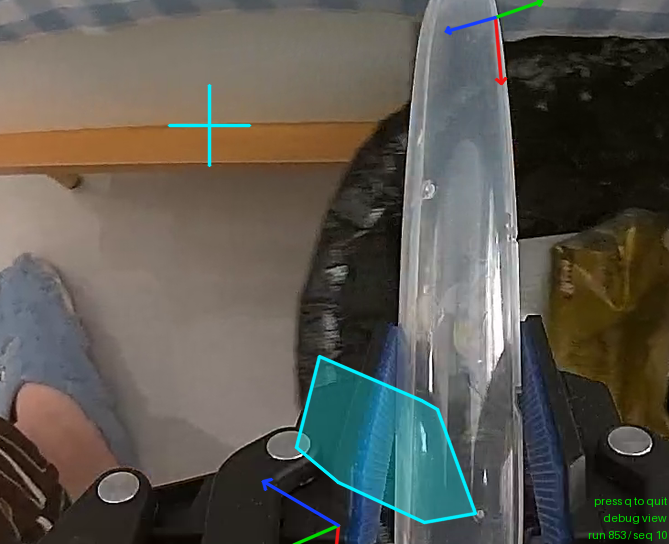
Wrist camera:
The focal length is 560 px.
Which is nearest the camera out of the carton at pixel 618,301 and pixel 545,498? pixel 545,498
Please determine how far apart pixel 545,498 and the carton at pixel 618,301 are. around 288 millimetres
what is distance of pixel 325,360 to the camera around 201 millimetres
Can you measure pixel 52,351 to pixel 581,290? around 420 millimetres
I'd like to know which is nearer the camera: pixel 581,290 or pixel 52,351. pixel 581,290
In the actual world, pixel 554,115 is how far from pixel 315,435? around 205 millimetres
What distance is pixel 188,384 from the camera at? around 479 millimetres
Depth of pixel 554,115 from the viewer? around 236 millimetres
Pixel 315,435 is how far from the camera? around 87 millimetres
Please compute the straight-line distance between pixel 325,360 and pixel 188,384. around 313 millimetres
